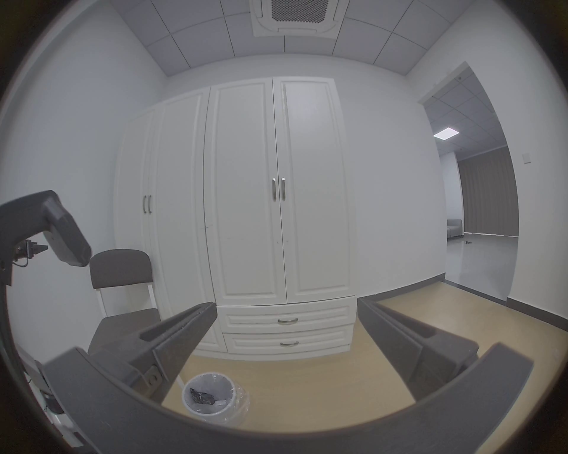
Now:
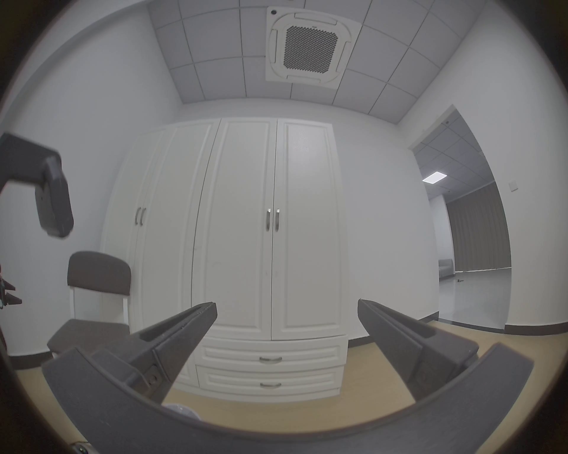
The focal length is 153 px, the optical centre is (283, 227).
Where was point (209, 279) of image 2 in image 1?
[224, 254]
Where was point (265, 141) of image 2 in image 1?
[262, 105]
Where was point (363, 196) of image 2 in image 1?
[371, 154]
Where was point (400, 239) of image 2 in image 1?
[410, 199]
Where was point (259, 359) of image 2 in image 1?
[278, 321]
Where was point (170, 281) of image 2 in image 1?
[188, 261]
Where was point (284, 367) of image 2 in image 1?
[300, 326]
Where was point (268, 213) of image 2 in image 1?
[273, 182]
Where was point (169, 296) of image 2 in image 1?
[189, 274]
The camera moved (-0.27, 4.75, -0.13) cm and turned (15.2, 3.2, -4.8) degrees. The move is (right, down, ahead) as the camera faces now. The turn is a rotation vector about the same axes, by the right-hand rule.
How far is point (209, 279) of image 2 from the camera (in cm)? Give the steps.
In image 1: (224, 254)
Lens distortion: too large to triangulate
Depth by eye ≈ 67.8 cm
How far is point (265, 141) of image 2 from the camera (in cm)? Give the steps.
In image 1: (262, 105)
Lens distortion: too large to triangulate
Depth by eye ≈ 87.7 cm
